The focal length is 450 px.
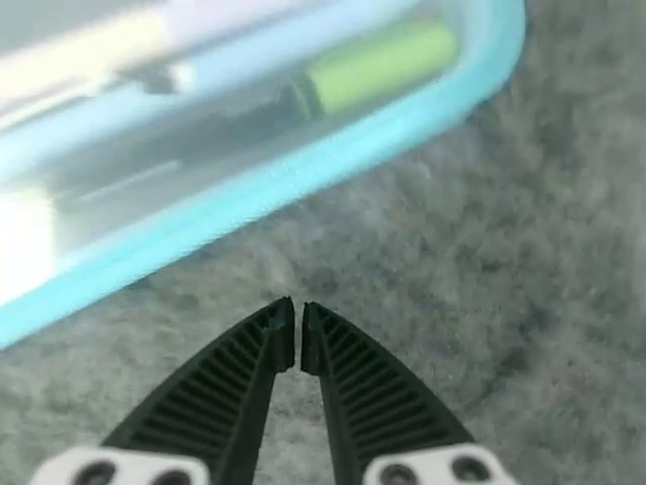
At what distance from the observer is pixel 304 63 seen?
138 millimetres

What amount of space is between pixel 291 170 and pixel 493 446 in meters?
0.110

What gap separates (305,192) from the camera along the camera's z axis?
0.454ft

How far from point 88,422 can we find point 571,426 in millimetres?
153

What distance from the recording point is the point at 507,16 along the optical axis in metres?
0.140

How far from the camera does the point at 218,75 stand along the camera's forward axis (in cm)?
13.6

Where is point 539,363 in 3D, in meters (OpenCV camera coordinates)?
(0.067, 0.039, 0.148)

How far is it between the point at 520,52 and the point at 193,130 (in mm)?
103

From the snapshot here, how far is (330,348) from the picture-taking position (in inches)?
4.32

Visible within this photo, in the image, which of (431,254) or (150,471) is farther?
(431,254)

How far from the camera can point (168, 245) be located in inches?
5.38

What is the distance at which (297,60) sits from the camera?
137mm

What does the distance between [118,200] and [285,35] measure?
0.070 m

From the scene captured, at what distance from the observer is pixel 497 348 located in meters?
0.146

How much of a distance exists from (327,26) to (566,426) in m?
0.148

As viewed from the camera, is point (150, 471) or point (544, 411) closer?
point (150, 471)

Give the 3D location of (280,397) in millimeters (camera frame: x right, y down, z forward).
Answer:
(-16, 48, 143)

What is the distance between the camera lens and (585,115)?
0.143 m

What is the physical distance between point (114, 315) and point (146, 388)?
0.96 inches

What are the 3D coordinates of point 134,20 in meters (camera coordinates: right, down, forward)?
(-0.058, -0.065, 0.134)
